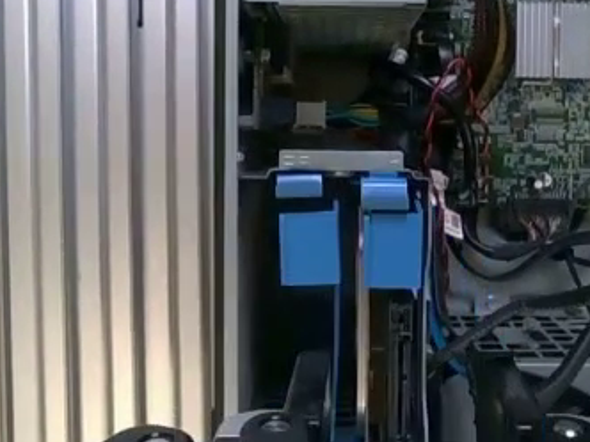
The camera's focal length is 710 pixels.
camera range to the disk at (395,371): 25.7 centimetres
viewer distance to the spot at pixel (98,316): 41.2 centimetres
camera depth of the spot at pixel (217,292): 24.7 centimetres
distance camera to the spot at pixel (43,178): 40.5 centimetres
